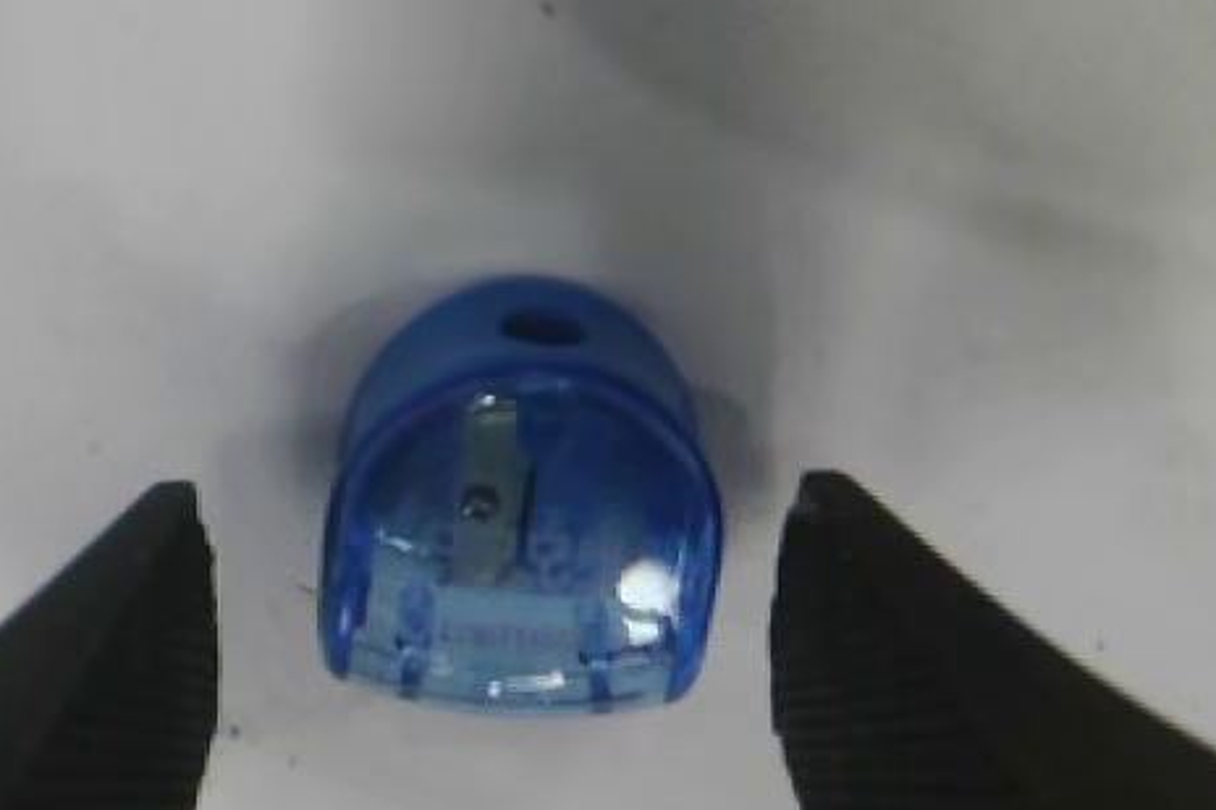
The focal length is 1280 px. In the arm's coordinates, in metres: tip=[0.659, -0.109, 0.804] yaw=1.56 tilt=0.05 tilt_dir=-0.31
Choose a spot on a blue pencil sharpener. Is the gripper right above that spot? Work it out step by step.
Blue pencil sharpener: at (522, 557)
Going straight down, the gripper lands at: (488, 514)
Gap right in the image ≈ 0.003 m
Gap up in the image ≈ -0.002 m
Image right, in the arm's axes = (cos(yaw), sin(yaw)) = (cos(1.56), sin(1.56)) = (0.011, 1.000)
Image up, in the arm's axes = (-sin(yaw), cos(yaw)) = (-1.000, 0.011)
Move = gap right × image right + gap up × image up = 0.003 × (0.011, 1.000) + (-0.002) × (-1.000, 0.011) = (0.002, 0.003) m
Goal = tip + move = (0.659, -0.109) + (0.002, 0.003) = (0.661, -0.106) m
Length of the move = √(0.002² + 0.003²) = 0.004 m
Lined up (within 0.02 m)? 0.004 < 0.02, so yes
